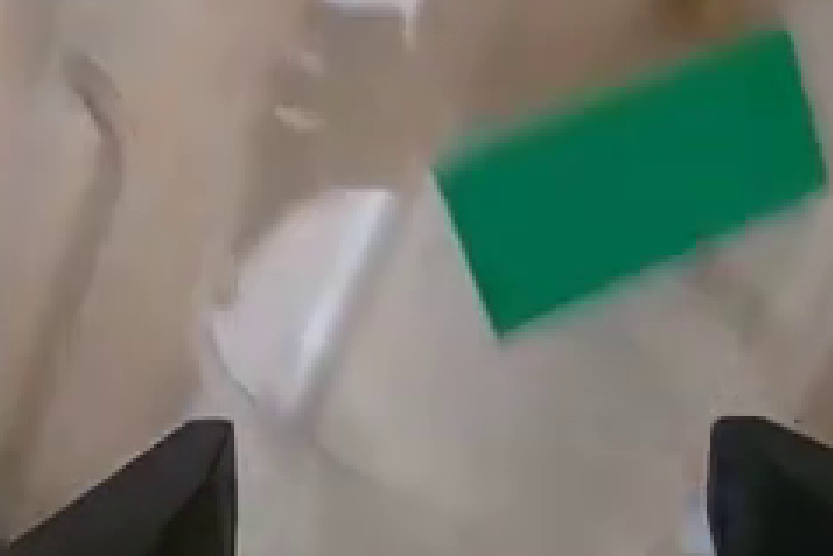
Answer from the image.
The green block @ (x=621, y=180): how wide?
~0.031 m
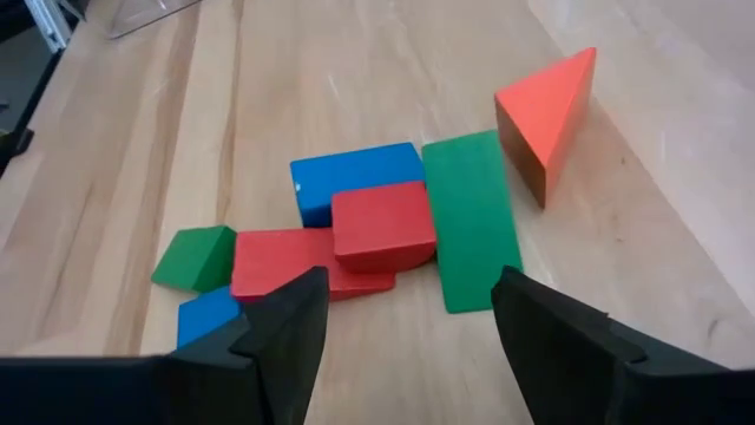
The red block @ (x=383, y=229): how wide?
~0.038 m
